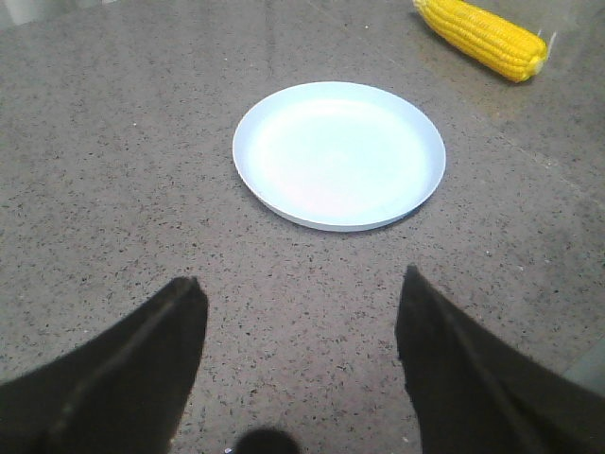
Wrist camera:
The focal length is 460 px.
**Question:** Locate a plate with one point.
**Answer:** <339, 152>

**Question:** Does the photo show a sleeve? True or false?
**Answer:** False.

